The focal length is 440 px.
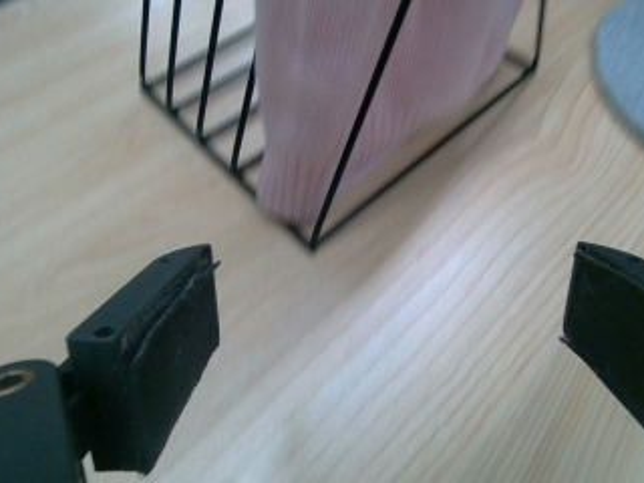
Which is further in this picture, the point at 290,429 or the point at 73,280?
the point at 73,280

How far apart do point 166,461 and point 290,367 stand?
58 mm

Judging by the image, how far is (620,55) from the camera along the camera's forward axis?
0.881ft

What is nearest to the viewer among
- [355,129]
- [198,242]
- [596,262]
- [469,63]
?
[596,262]

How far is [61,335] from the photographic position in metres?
0.20

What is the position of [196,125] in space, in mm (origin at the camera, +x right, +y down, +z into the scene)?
(-72, -67, 256)

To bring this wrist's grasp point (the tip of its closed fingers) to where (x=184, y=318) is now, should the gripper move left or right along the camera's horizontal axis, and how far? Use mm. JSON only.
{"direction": "left", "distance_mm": 41}

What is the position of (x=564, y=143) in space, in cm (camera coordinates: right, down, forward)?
(13.8, -5.5, 23.9)

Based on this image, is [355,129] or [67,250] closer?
[355,129]

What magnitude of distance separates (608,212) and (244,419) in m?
0.20

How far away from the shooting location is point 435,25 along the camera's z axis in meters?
0.16

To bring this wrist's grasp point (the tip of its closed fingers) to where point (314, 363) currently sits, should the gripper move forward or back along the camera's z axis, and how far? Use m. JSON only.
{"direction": "forward", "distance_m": 0.071}

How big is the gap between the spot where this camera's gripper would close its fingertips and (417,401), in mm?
86

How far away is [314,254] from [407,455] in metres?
0.10

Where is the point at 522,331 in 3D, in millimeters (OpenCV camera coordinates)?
(88, 39, 186)

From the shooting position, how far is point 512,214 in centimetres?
21.7

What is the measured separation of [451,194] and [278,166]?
9.4 centimetres

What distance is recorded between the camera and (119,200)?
0.23 meters

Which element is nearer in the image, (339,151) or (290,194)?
(339,151)

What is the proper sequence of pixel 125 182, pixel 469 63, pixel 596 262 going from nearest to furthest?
pixel 596 262, pixel 469 63, pixel 125 182

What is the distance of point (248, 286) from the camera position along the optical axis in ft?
0.67

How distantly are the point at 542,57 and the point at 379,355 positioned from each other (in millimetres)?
229

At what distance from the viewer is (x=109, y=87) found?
10.90 inches

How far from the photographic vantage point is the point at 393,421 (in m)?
0.17

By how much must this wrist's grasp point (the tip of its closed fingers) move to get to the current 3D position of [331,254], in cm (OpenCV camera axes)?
(-1.1, -0.1, 9.7)

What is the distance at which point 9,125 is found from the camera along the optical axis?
262 millimetres
